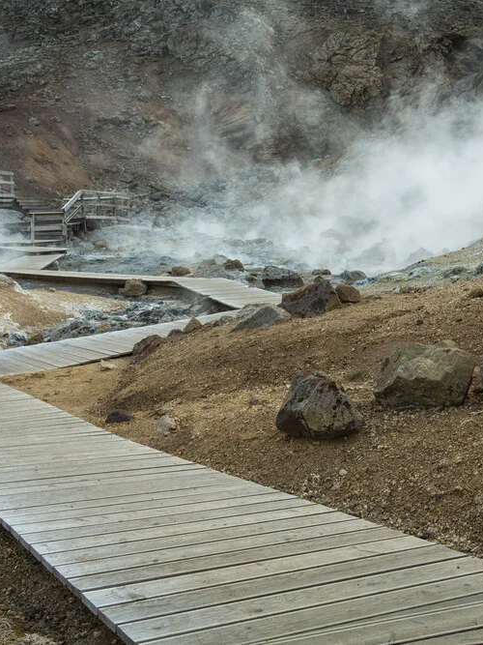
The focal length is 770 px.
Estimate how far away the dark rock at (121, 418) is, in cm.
597.7
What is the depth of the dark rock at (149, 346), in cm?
843.0
